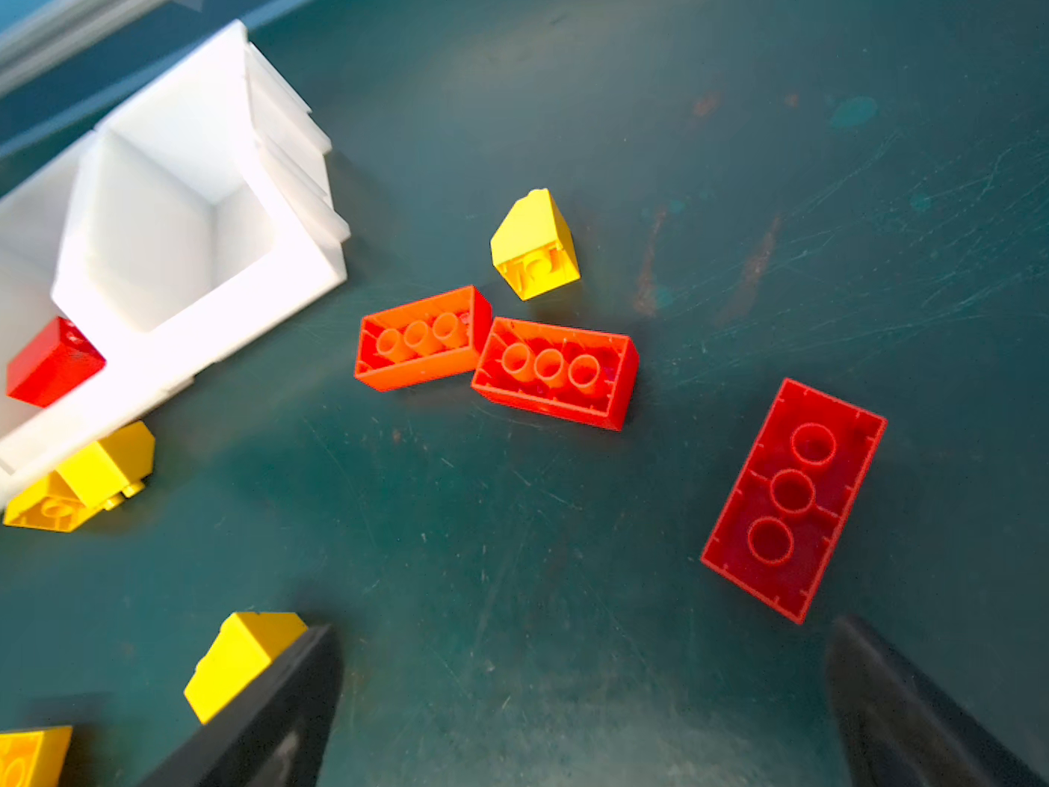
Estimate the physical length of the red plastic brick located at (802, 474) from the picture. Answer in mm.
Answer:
Estimated 64 millimeters.
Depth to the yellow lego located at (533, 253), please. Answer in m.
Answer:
It's 0.228 meters away.
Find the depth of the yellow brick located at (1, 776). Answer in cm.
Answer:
Close to 22.3 centimeters.
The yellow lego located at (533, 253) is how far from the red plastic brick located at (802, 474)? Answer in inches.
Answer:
Straight line: 5.5 inches.
